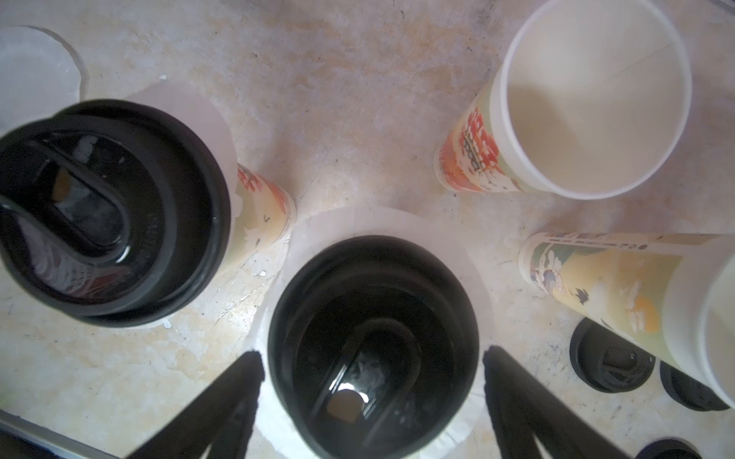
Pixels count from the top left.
lateral delta fingertips to the cup at (652, 285)
Tell me briefly.
Answer: About 6 inches to the right, I think.
If the end effector travels 1.1 inches straight along where it's pointed, does it stop short of the cup at (652, 285)? Return a boolean.
Answer: true
Hey, is the black lid at (373, 341) within 0.8 inches of your fingertips right now? Return a boolean.
Answer: true
